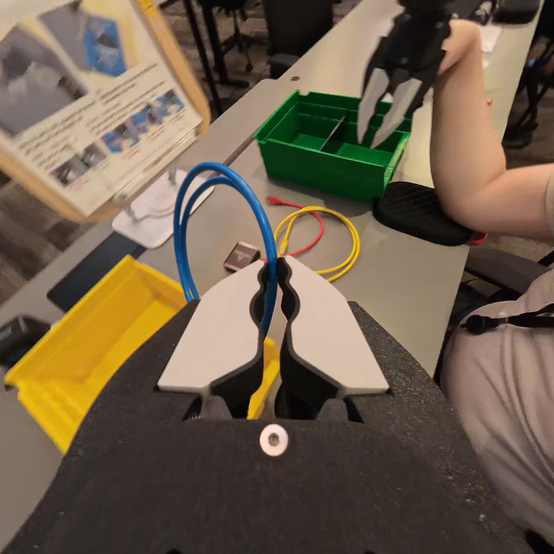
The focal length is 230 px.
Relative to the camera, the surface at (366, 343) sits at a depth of 3.0 inches.
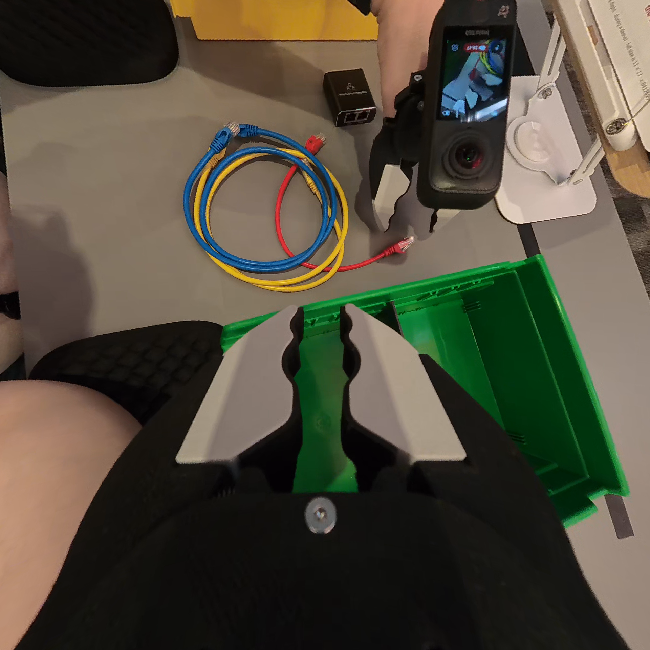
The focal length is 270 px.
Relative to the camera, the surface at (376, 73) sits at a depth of 14.6 inches.
